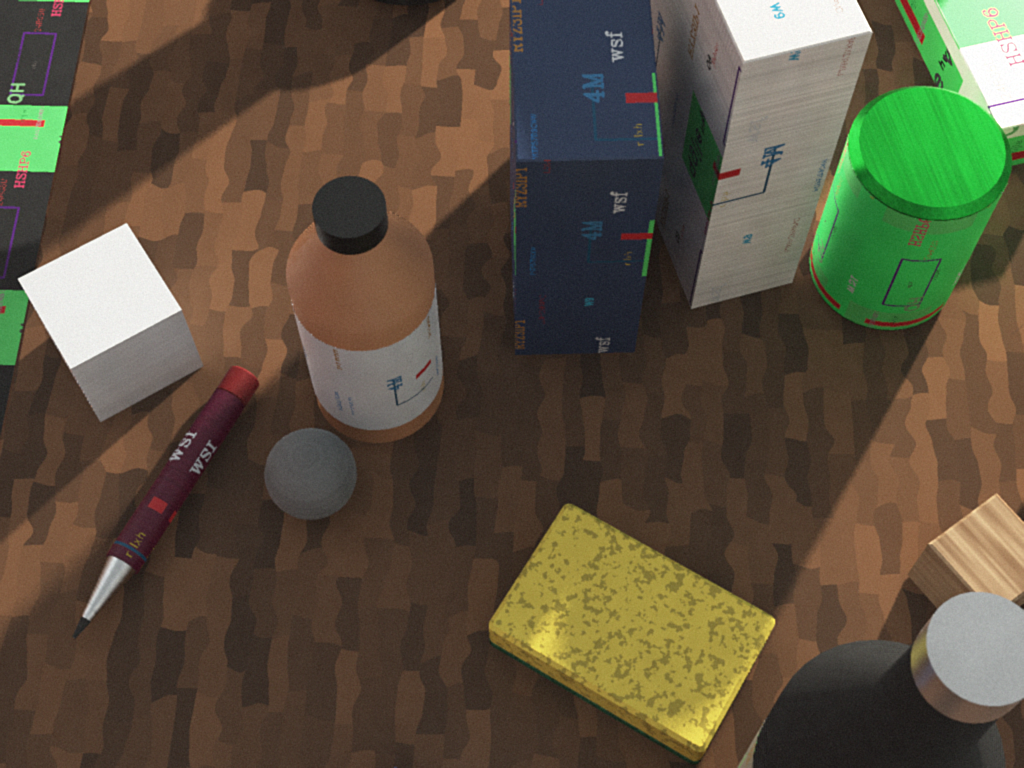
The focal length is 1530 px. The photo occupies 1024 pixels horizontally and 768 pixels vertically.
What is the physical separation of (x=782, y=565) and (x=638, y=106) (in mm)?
230

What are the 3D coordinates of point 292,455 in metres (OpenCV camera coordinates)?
(-0.100, 0.033, 0.695)

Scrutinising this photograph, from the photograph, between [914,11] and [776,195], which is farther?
[914,11]

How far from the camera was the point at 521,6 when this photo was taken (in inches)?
25.66

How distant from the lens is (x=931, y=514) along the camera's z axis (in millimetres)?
728

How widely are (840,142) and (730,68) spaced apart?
0.735ft

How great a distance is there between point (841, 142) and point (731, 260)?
129 mm

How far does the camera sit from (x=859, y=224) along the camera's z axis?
2.318 feet

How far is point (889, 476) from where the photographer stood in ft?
2.42

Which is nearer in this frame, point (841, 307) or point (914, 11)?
point (841, 307)

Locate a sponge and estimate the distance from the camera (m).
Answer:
(630, 632), 0.674 m

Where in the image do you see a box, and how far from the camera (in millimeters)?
[582,172], 624 millimeters

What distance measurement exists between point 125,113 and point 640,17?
0.32m

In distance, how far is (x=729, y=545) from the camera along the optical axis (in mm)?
720

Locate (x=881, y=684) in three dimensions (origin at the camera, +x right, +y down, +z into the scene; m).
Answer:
(0.106, 0.086, 0.437)

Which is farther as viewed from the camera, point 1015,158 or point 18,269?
point 18,269

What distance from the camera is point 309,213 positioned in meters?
0.80

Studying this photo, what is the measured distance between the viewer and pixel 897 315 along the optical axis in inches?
29.69

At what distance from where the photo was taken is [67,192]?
810mm
